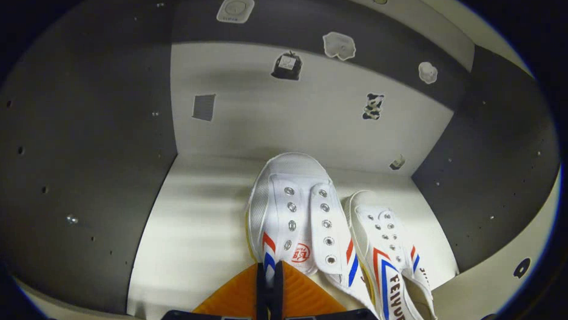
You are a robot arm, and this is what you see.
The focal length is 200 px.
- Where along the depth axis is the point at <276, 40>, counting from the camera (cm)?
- Looks like 20.0 cm.
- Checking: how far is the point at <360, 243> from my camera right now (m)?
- 0.182 m, roughly.
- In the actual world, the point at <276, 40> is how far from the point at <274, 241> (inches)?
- About 9.8 in apart.
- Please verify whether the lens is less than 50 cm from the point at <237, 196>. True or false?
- True.
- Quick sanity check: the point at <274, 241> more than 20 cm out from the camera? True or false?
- False.
